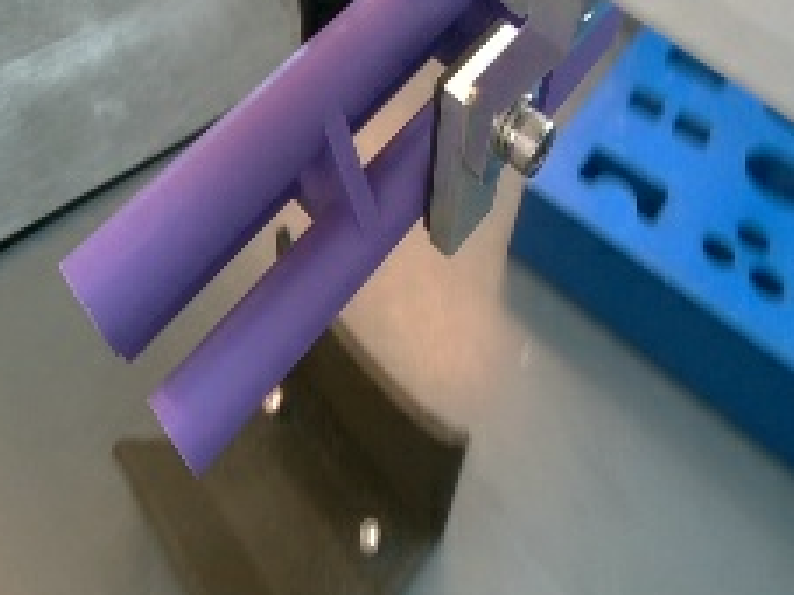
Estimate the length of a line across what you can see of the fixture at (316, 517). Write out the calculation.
True size ~ 12.2 cm
Edge pixels: (186, 588), (463, 438)
Size in pixels = sqrt((463 - 186)**2 + (588 - 438)**2) = 315 px
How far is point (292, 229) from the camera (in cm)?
38.0
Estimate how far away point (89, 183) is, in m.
0.381
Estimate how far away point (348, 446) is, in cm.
28.8
